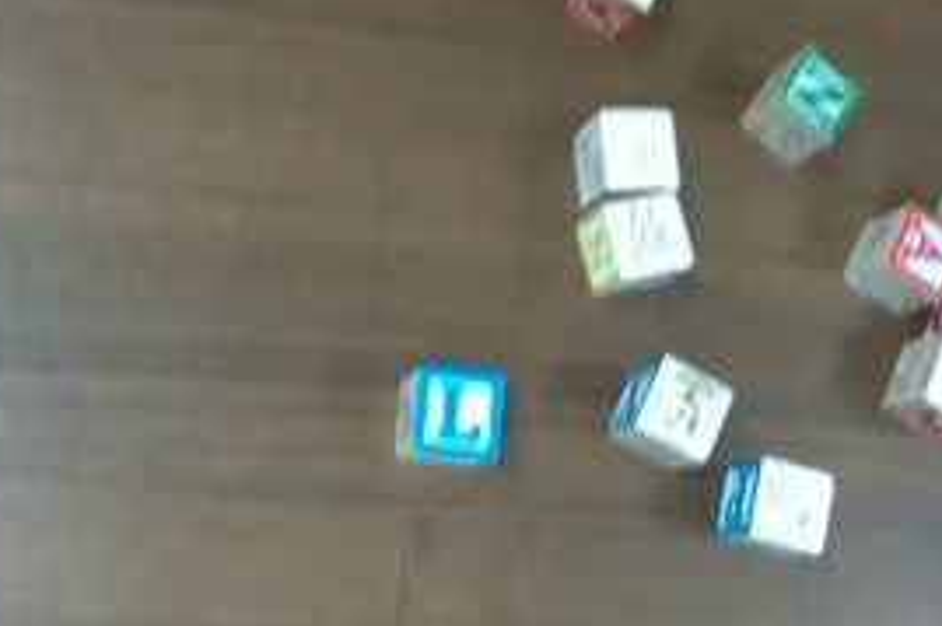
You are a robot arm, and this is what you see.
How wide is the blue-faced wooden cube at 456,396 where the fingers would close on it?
0.035 m
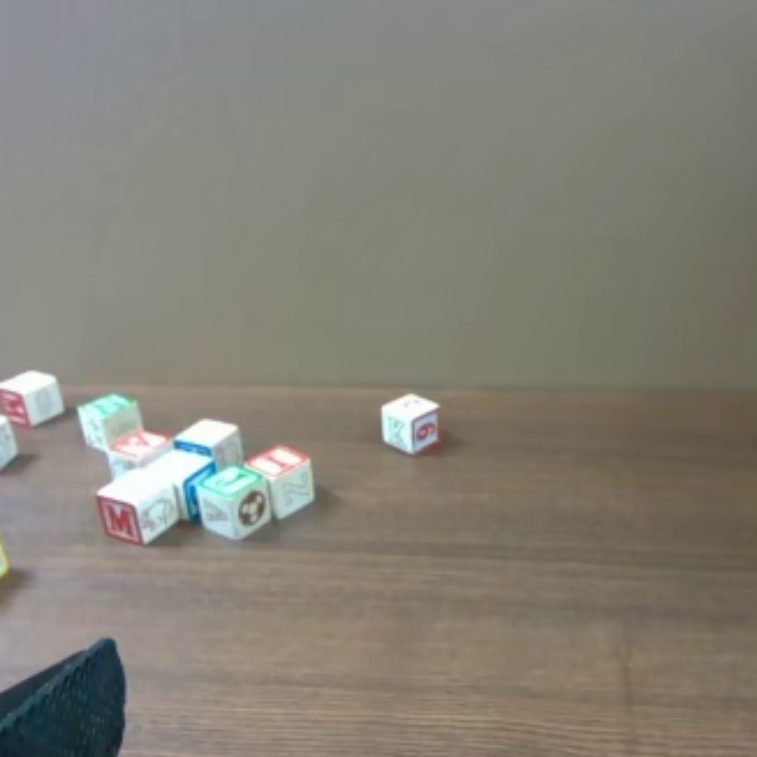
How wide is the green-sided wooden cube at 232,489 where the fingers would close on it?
0.038 m
